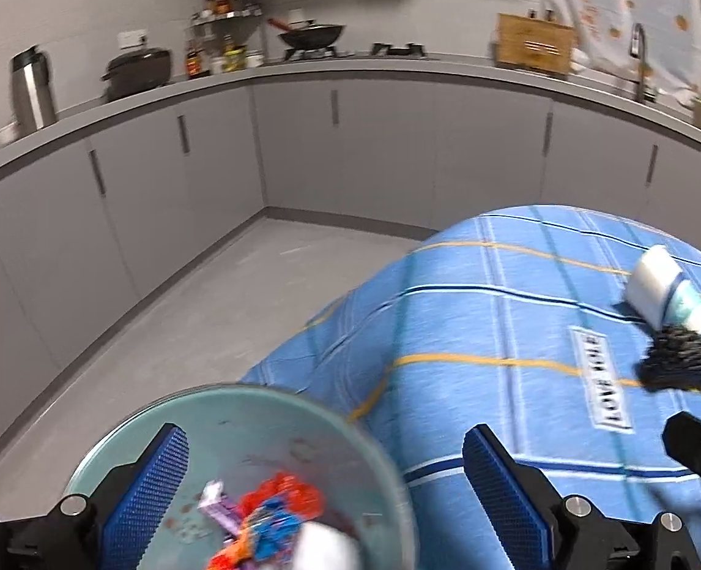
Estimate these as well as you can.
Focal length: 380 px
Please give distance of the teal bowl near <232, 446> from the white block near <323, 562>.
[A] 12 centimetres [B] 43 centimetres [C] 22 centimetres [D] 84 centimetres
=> A
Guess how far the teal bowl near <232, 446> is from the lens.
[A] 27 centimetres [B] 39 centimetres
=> A
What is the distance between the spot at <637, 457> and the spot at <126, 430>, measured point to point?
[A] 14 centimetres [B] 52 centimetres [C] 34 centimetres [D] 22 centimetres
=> C
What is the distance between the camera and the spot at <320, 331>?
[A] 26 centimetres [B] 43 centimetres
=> B
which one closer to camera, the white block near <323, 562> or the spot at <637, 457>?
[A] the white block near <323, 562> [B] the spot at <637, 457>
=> B
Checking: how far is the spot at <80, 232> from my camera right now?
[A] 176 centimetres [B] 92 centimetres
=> B
